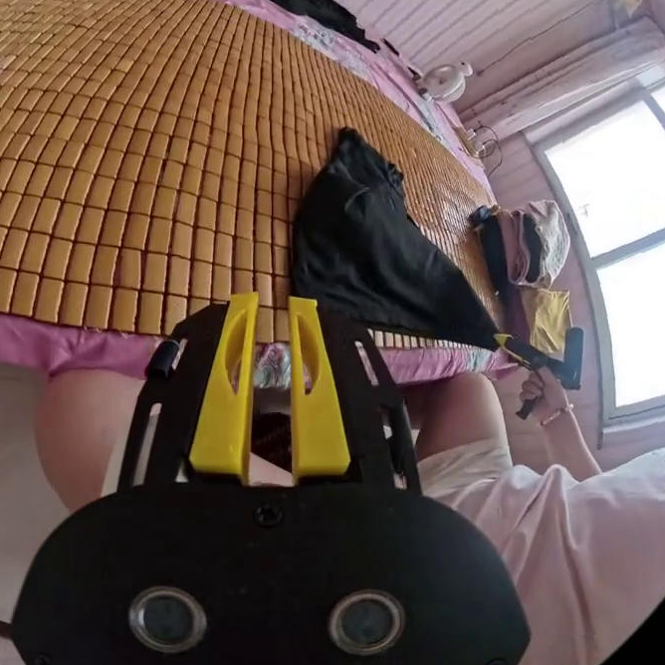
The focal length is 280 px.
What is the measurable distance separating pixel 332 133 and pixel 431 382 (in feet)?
2.146

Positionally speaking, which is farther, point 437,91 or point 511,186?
point 511,186

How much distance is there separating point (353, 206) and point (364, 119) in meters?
0.478

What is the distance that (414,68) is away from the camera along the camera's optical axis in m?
1.388

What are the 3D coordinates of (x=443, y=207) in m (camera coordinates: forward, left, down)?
(0.823, -0.373, -0.386)

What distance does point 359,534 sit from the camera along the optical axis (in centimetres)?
4.9

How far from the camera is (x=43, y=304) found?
170 millimetres

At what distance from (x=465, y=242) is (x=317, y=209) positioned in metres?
0.706

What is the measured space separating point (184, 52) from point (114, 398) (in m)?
0.584

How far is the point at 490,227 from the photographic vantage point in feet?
3.031

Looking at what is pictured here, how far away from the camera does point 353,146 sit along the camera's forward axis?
52.7 cm

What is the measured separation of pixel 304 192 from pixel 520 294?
954 mm

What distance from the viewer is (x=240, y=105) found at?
0.359 meters

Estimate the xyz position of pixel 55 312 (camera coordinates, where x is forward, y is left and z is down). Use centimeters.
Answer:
(17.8, 25.7, -1.0)

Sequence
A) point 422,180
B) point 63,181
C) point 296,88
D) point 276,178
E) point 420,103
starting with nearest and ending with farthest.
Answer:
point 63,181 → point 276,178 → point 296,88 → point 422,180 → point 420,103

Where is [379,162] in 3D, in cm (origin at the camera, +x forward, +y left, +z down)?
(57.9, -12.5, -38.7)

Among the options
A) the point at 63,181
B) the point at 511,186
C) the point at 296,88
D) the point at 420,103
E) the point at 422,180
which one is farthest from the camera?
the point at 511,186

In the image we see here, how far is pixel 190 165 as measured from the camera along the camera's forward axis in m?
0.285

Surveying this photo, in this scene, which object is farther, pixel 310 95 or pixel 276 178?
pixel 310 95

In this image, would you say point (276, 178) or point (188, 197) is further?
point (276, 178)

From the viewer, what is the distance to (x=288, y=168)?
0.396 m

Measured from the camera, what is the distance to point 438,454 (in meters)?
0.490

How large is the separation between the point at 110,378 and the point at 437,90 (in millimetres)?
1805
